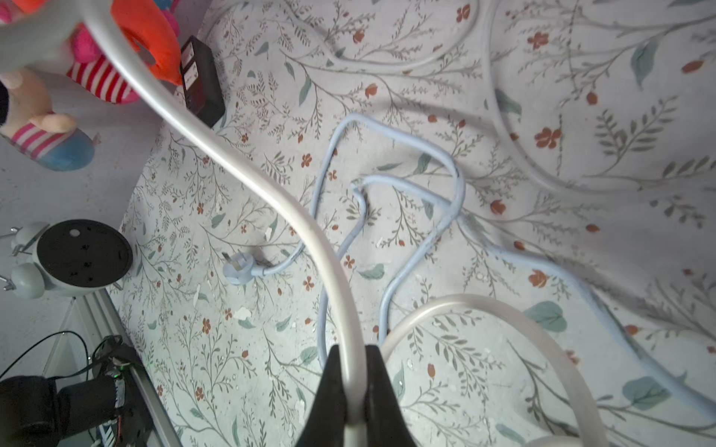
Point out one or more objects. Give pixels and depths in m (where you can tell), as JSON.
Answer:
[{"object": "pale blue plug", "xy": [238, 271], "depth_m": 0.291}, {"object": "white round cord", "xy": [270, 193]}, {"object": "small black box", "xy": [201, 81], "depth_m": 0.392}]

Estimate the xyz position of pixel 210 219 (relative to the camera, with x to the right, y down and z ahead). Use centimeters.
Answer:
(-21.7, 0.1, 37.5)

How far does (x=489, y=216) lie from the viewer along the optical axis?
0.203m

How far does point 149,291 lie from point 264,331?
27.3 cm

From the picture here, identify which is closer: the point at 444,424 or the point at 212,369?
the point at 444,424

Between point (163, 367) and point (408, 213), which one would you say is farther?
point (163, 367)

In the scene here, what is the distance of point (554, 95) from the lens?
0.196 metres

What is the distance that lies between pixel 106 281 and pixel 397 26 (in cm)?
56.6

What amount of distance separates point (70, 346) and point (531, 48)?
889 millimetres

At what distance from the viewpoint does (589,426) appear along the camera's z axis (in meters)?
0.154

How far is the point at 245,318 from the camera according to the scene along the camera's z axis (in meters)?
0.310

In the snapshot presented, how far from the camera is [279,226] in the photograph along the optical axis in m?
0.310

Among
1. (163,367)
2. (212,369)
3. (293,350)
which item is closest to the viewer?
(293,350)

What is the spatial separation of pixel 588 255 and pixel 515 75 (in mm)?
145

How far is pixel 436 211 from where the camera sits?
0.224 m

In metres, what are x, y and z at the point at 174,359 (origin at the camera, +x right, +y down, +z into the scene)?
(-0.261, 0.190, 0.361)

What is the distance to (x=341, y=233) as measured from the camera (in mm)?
266

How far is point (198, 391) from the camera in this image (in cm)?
32.8
